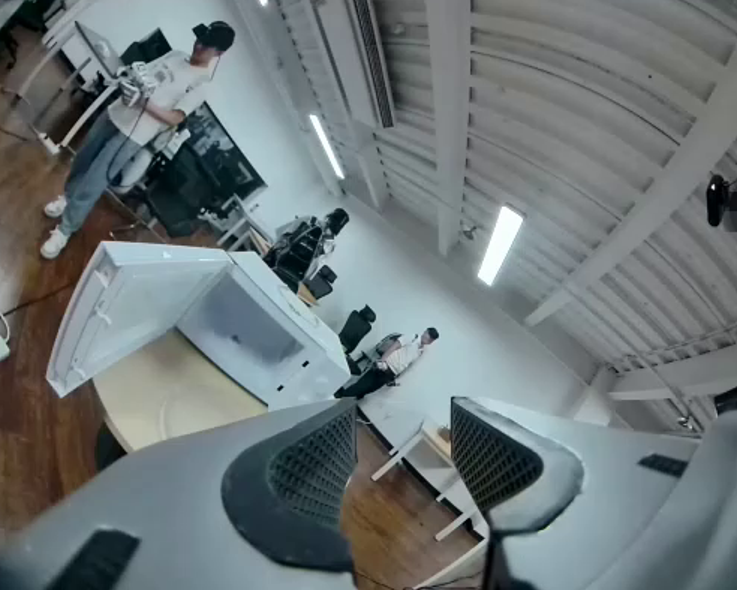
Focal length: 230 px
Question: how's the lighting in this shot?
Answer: bright, from ceiling strip lights

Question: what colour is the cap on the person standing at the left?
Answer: the cap is black.

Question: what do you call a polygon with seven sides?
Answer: a seven-sided polygon is called a heptagon.

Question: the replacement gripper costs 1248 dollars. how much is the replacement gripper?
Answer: it costs 1248 dollars.

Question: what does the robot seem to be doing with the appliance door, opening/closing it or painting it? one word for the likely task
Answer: opening/closing

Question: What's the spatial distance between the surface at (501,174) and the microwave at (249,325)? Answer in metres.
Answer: 2.42

